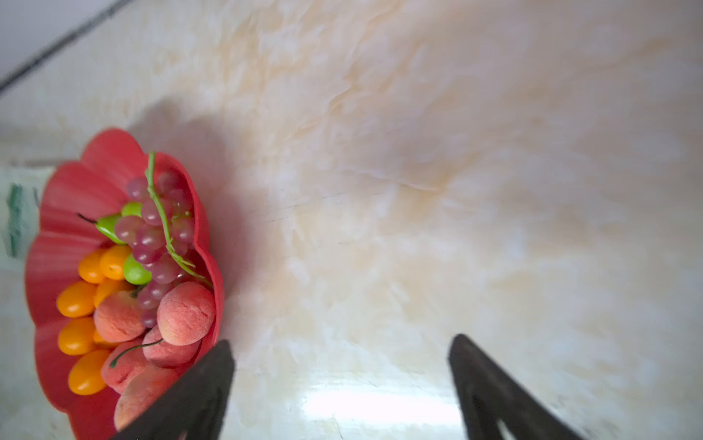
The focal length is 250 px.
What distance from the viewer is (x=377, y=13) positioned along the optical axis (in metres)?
0.19

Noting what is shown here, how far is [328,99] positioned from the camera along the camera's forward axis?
8.00 inches

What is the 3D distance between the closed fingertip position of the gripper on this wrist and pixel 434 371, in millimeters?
107

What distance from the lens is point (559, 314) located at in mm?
143

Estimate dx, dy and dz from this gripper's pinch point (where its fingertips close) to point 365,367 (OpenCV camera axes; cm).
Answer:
(1.8, 5.8, 8.7)

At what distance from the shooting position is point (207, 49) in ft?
0.84

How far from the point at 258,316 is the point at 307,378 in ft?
0.21

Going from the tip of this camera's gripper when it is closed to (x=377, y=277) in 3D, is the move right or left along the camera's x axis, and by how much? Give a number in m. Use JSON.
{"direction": "right", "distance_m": 0.027}

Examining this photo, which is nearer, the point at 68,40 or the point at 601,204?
the point at 601,204

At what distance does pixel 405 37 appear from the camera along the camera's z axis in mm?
184

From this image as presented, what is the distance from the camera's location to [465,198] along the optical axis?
16.4 centimetres

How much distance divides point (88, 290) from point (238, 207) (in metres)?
0.19

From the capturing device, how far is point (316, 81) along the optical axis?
208 mm

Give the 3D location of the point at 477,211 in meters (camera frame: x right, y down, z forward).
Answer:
(0.089, 0.001, 0.161)

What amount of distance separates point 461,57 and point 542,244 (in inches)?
4.95

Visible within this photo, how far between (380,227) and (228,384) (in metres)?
0.12

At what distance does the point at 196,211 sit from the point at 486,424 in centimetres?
20.9

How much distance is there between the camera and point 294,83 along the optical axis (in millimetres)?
216

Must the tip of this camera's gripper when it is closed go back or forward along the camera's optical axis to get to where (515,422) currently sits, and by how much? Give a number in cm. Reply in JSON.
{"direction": "back", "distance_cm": 3.3}

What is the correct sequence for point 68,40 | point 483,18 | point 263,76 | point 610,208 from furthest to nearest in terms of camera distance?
point 68,40 → point 263,76 → point 483,18 → point 610,208

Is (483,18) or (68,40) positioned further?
(68,40)

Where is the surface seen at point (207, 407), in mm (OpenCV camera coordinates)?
(-43, 59, 79)

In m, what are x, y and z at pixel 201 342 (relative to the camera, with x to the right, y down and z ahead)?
(-0.117, 0.103, 0.205)

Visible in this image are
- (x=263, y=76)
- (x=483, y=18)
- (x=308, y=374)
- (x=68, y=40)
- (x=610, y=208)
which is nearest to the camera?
(x=610, y=208)

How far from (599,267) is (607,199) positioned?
1.42 inches

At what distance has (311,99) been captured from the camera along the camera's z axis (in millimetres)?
209

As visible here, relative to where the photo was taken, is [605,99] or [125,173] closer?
[605,99]
